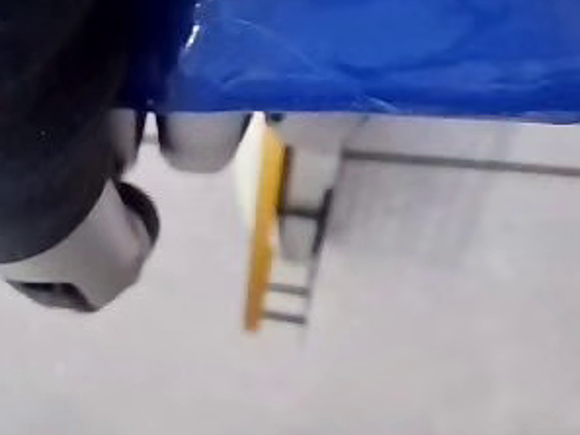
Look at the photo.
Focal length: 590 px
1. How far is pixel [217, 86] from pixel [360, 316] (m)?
0.60 meters
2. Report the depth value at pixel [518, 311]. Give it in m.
0.63 meters
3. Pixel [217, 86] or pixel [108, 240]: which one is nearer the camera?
pixel [217, 86]
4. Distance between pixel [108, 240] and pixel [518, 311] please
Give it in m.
0.59 meters
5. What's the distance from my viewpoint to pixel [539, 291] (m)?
0.60 meters
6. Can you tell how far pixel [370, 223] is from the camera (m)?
0.57 meters
